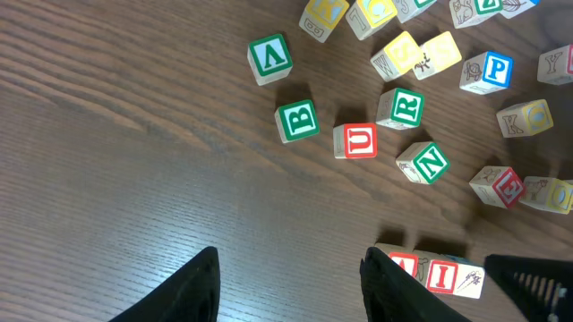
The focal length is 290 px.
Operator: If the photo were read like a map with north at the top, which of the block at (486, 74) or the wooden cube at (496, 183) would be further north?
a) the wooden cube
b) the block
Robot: b)
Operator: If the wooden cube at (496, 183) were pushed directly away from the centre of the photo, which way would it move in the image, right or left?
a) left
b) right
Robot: b)
